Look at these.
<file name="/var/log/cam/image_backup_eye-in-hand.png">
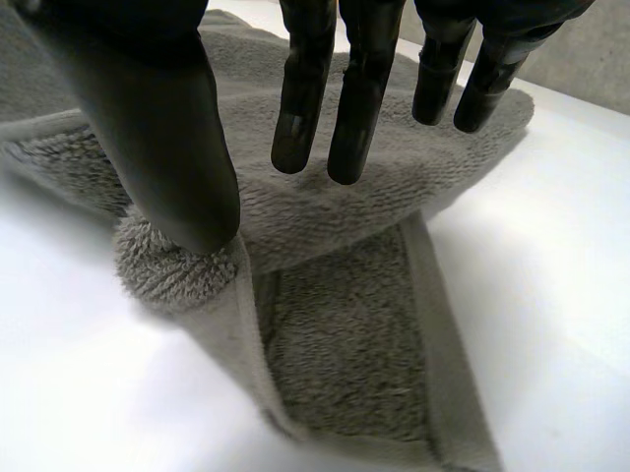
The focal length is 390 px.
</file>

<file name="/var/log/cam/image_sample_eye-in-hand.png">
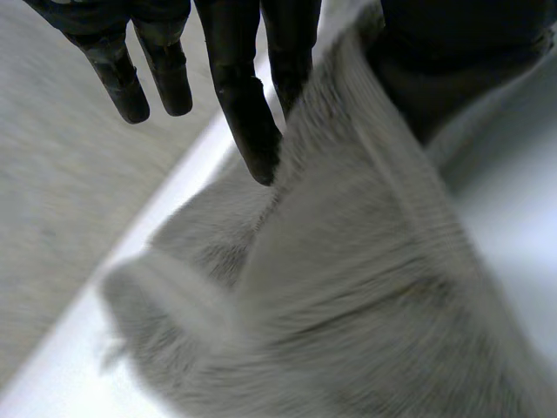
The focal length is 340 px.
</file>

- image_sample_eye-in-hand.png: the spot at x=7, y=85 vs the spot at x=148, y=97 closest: the spot at x=7, y=85
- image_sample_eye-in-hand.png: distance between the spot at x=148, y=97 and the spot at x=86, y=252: 0.30m
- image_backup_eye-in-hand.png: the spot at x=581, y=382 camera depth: 0.19m
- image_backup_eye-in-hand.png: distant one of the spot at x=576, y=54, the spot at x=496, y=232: the spot at x=576, y=54
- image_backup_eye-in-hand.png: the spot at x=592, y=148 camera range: 0.40m
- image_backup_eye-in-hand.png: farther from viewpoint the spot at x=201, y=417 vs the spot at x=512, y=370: the spot at x=512, y=370
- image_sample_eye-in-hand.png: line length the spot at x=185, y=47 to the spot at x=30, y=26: 0.25m
